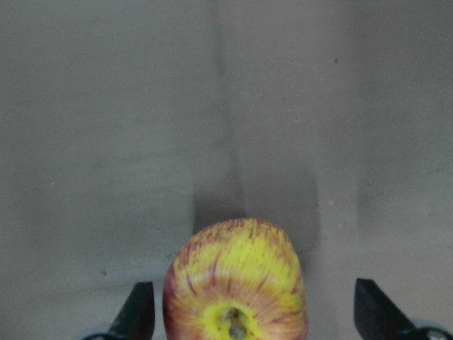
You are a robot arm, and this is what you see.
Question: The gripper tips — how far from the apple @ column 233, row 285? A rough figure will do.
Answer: Roughly 4 cm.

